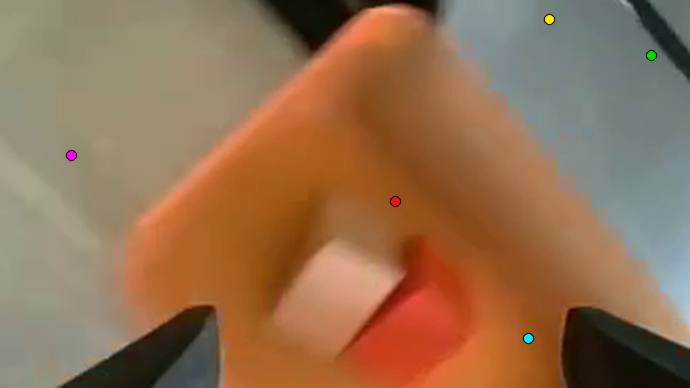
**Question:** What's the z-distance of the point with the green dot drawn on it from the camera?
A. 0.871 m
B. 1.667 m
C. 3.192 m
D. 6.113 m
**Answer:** B.

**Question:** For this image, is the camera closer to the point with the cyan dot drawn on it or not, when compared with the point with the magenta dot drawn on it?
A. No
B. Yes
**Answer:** A.

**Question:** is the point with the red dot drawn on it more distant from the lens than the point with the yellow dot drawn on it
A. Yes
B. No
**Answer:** B.

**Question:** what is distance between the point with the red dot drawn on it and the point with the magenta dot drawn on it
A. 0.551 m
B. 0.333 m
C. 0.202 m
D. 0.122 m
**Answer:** D.

